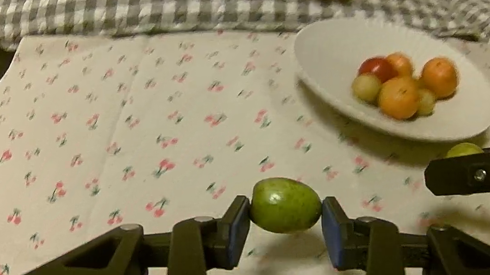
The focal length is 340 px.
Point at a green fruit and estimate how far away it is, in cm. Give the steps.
Location: (284, 205)
Endpoints: (285, 178), (285, 232)
Span in pixels = 232 - 178 = 54 px
True span: about 2.4 cm
Depth = focal length * true span / span in pixels = 340 * 2.4 / 54 = 15.1 cm
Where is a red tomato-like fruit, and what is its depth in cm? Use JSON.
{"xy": [377, 66], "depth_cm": 31.7}
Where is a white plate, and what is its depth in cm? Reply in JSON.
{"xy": [330, 49], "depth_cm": 34.8}
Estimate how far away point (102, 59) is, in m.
0.34
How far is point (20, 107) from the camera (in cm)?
26.3
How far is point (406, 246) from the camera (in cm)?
9.3
